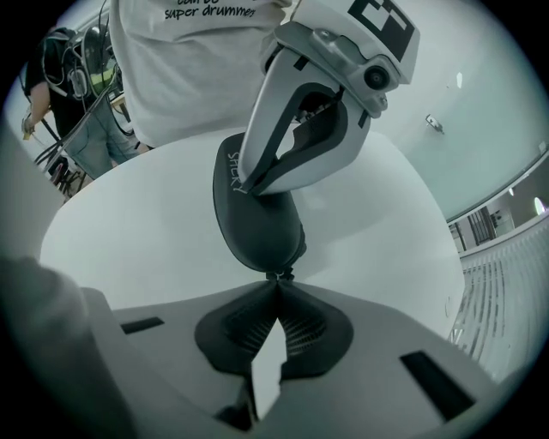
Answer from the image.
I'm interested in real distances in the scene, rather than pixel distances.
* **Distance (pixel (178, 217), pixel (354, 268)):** 24 centimeters
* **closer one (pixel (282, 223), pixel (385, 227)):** pixel (282, 223)
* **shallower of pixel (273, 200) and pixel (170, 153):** pixel (273, 200)
